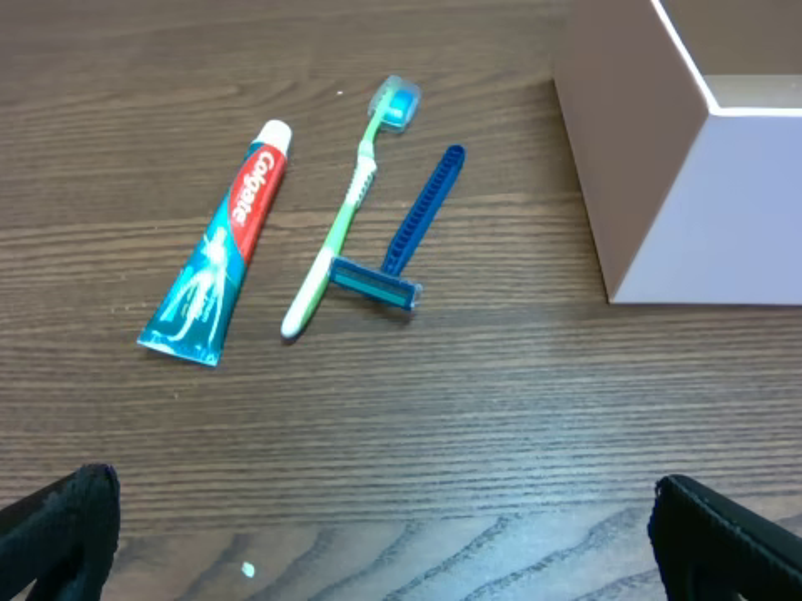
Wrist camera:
The blue razor at (371, 282) stays put; if you carried the toothpaste tube at (184, 331) there, would you move it right or left across the image?
[a] left [b] right
b
If you use the toothpaste tube at (184, 331) as a reference, is the toothbrush at (393, 107) on the left or the right in the photo?
[a] right [b] left
a
which way vertically in the image should the gripper go to back away from the toothbrush at (393, 107), down or up?
[a] down [b] up
a
Will moving the gripper forward by 53 cm undershoot the toothbrush at (393, 107) at the fingertips?
[a] Yes [b] No
b
